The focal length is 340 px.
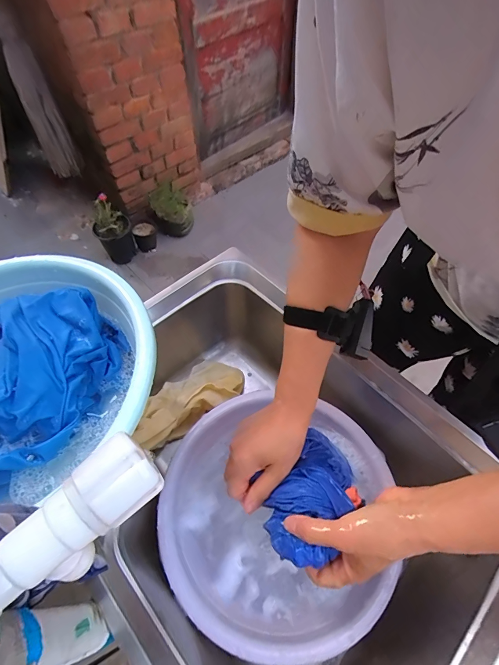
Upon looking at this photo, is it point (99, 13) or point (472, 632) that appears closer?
point (472, 632)

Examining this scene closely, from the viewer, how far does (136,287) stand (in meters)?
1.556

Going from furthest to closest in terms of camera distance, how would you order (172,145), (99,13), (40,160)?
(40,160) → (172,145) → (99,13)

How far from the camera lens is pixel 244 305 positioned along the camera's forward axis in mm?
637

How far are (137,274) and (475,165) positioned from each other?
1501 millimetres

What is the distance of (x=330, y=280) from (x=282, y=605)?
0.422 meters

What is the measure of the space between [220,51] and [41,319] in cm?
178.2

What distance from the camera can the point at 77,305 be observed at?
1.321 feet

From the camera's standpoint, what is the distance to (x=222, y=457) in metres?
0.558

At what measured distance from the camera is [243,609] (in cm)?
45.2

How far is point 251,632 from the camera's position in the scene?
1.351ft

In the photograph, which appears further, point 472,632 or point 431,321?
point 431,321

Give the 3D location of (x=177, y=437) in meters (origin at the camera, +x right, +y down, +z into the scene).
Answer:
(-0.129, 0.187, 0.608)

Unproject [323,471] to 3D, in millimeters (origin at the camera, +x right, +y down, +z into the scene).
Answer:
(82, 155, 379)

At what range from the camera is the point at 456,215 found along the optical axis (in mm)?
273

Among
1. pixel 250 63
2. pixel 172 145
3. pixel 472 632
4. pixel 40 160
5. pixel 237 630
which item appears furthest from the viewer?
pixel 40 160

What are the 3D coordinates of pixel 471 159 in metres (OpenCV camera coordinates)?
(0.148, -0.115, 0.228)

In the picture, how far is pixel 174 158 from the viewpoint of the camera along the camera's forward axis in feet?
5.137

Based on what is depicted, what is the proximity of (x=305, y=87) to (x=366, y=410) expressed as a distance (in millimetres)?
497

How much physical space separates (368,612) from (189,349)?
0.472m

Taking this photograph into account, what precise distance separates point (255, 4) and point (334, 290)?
1929 mm

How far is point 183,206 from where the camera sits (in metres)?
1.548
